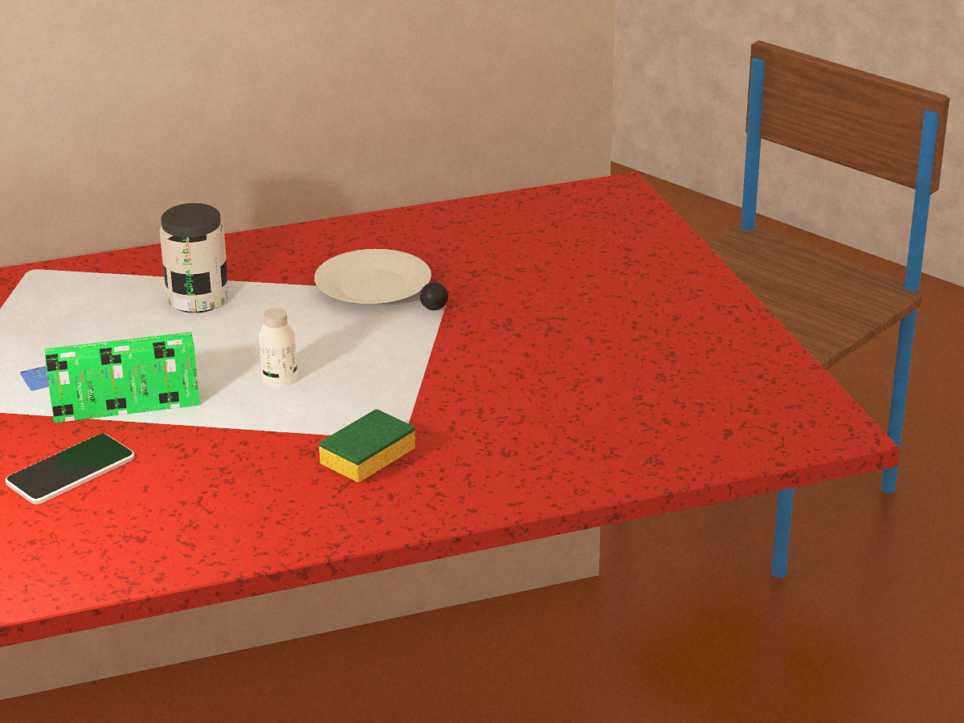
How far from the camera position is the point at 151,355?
2496 mm

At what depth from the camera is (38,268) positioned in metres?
2.879

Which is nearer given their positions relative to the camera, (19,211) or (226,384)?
(226,384)

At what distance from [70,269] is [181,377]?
44.3 cm

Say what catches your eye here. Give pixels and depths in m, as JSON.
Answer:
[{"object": "ball", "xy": [434, 296], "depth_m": 2.736}, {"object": "bottle", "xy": [277, 349], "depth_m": 2.556}]

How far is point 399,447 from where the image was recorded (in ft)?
7.969

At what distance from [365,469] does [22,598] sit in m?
0.439

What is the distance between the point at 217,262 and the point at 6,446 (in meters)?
0.426

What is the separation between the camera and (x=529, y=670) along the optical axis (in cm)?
349.0

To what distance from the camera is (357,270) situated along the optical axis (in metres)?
2.857

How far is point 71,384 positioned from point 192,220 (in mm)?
335

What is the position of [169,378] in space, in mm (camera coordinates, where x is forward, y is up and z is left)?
(2518, -22, 399)

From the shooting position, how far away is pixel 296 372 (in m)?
2.599

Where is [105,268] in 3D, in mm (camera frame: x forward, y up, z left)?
(2878, 135, 549)

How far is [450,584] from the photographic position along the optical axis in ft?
11.895

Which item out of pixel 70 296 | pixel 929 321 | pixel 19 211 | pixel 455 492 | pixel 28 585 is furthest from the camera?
pixel 929 321

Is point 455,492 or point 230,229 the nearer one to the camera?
point 455,492

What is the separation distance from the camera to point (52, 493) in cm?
236.4
